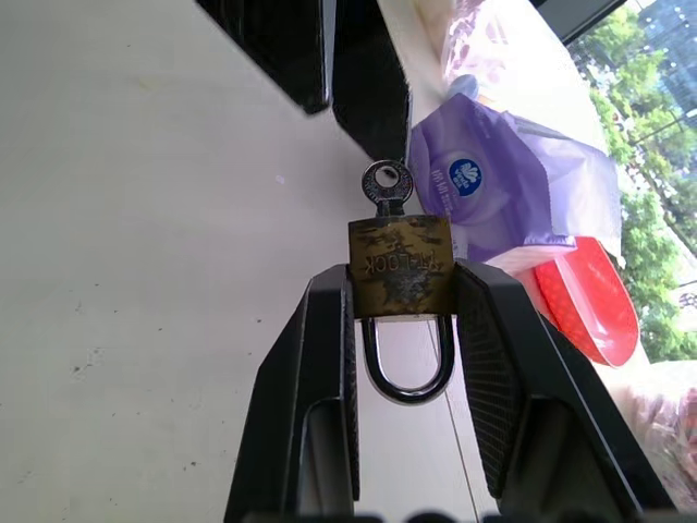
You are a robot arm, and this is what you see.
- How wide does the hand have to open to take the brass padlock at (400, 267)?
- About 0.022 meters
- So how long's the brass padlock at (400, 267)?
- About 0.059 meters
